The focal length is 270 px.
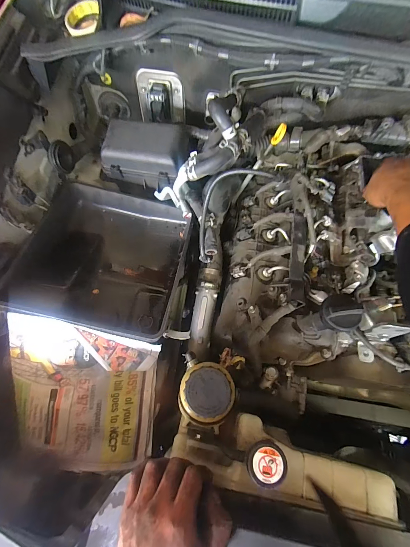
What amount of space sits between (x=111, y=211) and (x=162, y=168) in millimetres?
168

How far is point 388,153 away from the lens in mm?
684

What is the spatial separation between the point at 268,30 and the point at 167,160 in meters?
0.290

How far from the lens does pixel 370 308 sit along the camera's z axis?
0.421 metres

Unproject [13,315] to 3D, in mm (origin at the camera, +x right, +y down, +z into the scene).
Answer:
(-333, 73, 470)

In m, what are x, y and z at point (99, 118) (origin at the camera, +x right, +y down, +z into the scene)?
(-0.321, -0.472, 0.826)

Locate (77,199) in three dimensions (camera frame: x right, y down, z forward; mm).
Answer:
(-308, -179, 654)

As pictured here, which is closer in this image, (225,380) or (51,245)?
(225,380)

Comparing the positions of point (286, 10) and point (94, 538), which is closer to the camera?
point (94, 538)

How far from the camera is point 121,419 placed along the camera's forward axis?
55.4cm

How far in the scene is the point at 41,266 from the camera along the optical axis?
58.8 centimetres

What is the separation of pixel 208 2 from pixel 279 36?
139 mm

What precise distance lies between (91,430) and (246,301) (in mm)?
404

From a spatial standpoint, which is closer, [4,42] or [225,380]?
[225,380]

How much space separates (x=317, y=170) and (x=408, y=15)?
32.3 cm

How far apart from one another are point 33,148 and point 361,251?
2.363 feet

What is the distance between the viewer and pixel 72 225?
0.651 m

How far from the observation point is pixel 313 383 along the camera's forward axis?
63.3 cm

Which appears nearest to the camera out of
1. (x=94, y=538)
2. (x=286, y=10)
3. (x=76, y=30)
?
(x=94, y=538)

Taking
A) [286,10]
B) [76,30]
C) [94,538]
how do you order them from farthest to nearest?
[76,30] > [286,10] > [94,538]

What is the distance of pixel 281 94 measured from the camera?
64.7 centimetres

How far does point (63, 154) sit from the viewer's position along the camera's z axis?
604 millimetres

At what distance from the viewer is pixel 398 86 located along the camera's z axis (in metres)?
0.520
